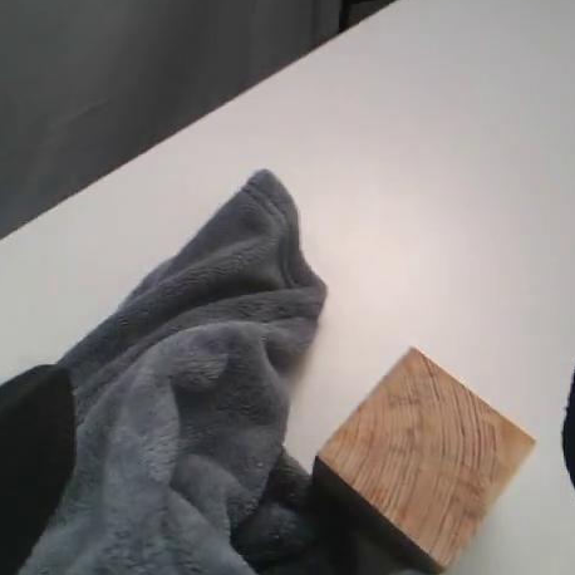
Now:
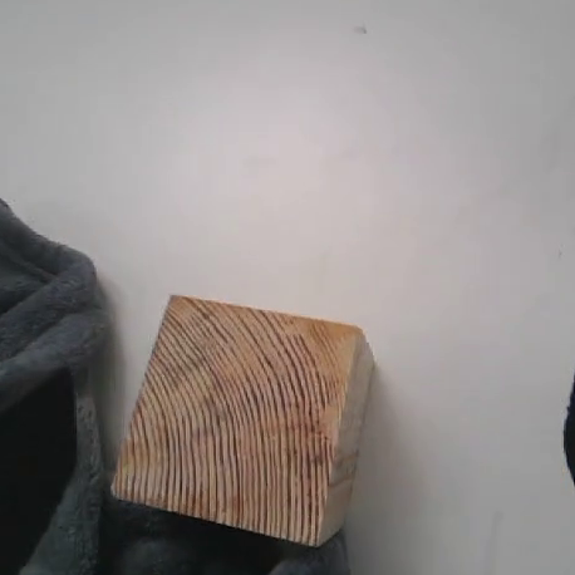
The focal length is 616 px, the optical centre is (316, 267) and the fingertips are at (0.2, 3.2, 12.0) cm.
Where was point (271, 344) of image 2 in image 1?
[469, 419]
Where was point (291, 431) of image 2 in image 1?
[461, 485]
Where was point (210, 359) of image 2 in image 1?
[422, 405]
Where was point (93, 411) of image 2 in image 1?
[287, 389]
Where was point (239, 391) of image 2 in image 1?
[434, 437]
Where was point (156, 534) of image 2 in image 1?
[290, 505]
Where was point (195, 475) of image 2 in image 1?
[381, 475]
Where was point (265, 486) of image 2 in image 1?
[427, 511]
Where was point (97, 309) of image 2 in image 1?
[316, 324]
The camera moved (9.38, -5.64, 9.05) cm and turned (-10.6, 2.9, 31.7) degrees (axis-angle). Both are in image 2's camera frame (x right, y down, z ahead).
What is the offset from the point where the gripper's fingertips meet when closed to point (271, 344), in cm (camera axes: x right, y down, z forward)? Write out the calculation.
In image 1: (469, 419)
Lens distortion: small
With the camera's turn undone = (469, 419) rotated by (10.6, -2.9, -31.7) degrees = (461, 216)
Disparity in x = 461 - 271 = 190 px
Pixels from centre = 461 - 316 = 145 px
Depth = (focal length · move right - pixels from centre · move ahead) / disparity = (616 · 9.38 - 145 · 9.05) / 190 = (5778.08 - 1312.25) / 190 = 4465.83 / 190 = 23.5 cm
Right of the camera = (x - centre x) · depth / focal length = (271 - 316) · 23.5 / 616 = -1.7 cm
Down from the camera = (y - centre y) · depth / focal length = (344 - 267) · 23.5 / 616 = 2.9 cm
Offset = (right, down, depth) - fingertips = (-1.7, 2.9, 23.5) - (0.2, 3.2, 12.0) = (-1.9, -0.3, 11.5) cm
Between the fingers? no
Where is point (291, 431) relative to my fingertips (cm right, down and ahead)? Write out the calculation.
In image 1: (461, 485)
Lens distortion: small
With the camera's turn undone = (461, 485) rotated by (10.6, -2.9, -31.7) degrees = (484, 273)
Disparity in x = 484 - 291 = 193 px
Pixels from centre = 484 - 316 = 168 px
Depth = (focal length · move right - pixels from centre · move ahead) / disparity = (616 · 9.38 - 168 · 9.05) / 193 = (5778.08 - 1520.4) / 193 = 4257.68 / 193 = 22.1 cm
Right of the camera = (x - centre x) · depth / focal length = (291 - 316) · 22.1 / 616 = -0.9 cm
Down from the camera = (y - centre y) · depth / focal length = (431 - 267) · 22.1 / 616 = 5.9 cm
Offset = (right, down, depth) - fingertips = (-0.9, 5.9, 22.1) - (0.2, 3.2, 12.0) = (-1.1, 2.7, 10.1) cm
Between the fingers? no
